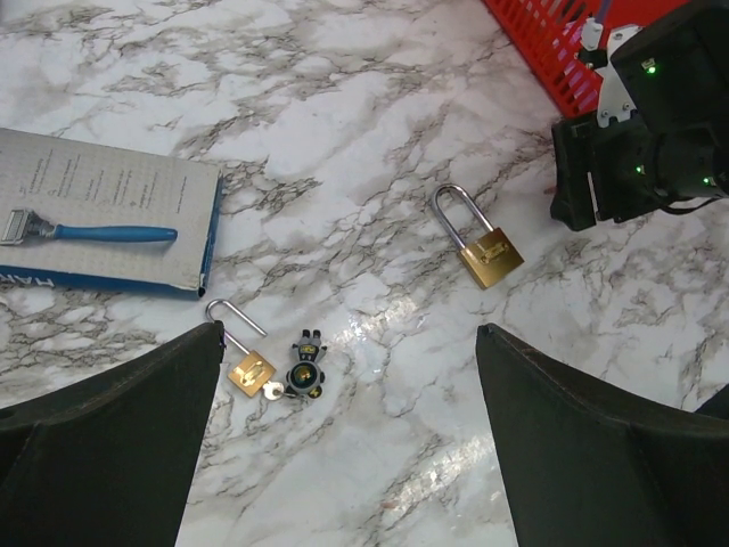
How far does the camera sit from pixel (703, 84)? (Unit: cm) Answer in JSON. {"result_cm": 26.4}
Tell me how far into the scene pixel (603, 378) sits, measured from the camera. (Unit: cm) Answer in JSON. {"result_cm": 44.4}
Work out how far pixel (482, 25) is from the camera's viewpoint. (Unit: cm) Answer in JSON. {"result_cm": 57.9}
